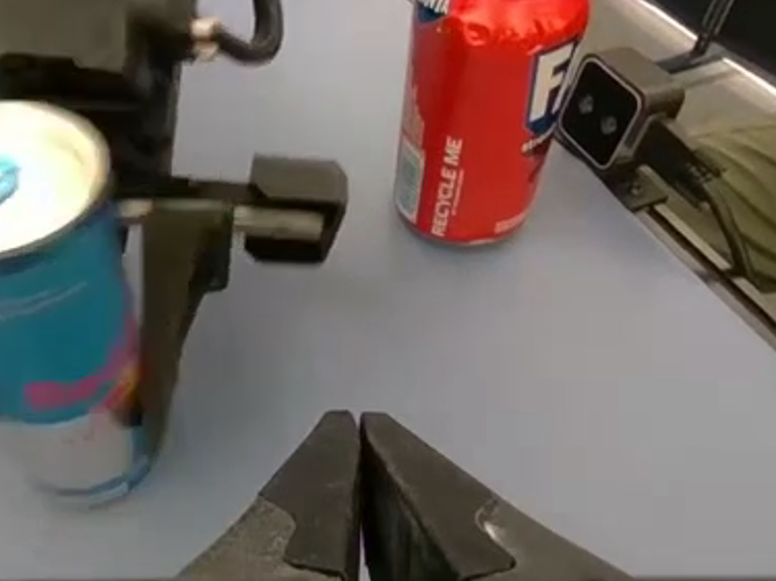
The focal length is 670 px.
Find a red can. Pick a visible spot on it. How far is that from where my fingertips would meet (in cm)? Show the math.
Where the fingertips would meet: at (356, 445), depth ≈ 11.0 cm
Red can: at (501, 13), depth ≈ 23.2 cm
Forward = object depth - fingertip depth = 23.2 - 11.0 = 12.2 cm
Right of the fingertips ≈ 6.2 cm
Down from the fingertips ≈ -12.9 cm
Total distance = √(forward² + right² + down²) = √(12.2² + 6.2² + (-12.9)²) = 18.8 cm
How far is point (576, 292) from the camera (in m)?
0.30
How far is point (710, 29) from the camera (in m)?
1.85
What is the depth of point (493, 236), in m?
0.31
